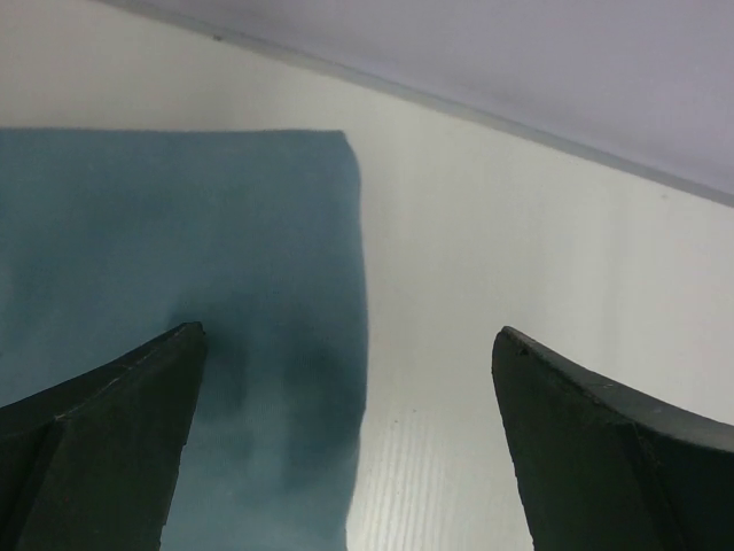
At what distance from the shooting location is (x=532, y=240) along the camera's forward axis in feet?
1.17

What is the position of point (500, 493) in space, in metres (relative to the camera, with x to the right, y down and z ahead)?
(0.087, 0.141, 0.325)

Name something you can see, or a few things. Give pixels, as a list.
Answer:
- folded dusty grey-blue t-shirt [78,253]

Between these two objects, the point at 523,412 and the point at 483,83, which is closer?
the point at 523,412

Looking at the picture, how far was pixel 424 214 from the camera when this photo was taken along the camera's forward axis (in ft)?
1.10

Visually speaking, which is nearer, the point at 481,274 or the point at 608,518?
the point at 608,518

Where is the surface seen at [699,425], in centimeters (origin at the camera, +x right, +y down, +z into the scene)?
(5.3, 2.4, 8.1)

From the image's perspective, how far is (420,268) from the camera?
0.33 meters

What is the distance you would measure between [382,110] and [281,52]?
7.6 centimetres

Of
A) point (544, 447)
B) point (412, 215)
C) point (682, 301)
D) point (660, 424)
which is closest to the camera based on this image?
point (660, 424)

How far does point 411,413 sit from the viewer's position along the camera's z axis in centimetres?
31.4

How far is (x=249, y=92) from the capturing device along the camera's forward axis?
1.016 ft

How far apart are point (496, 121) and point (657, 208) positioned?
0.15 metres

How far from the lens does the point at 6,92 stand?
0.27 meters

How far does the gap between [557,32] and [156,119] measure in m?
0.24

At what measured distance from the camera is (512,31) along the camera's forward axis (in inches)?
11.27

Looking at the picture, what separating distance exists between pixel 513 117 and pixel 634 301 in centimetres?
16.4

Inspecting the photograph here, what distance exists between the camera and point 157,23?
298 millimetres
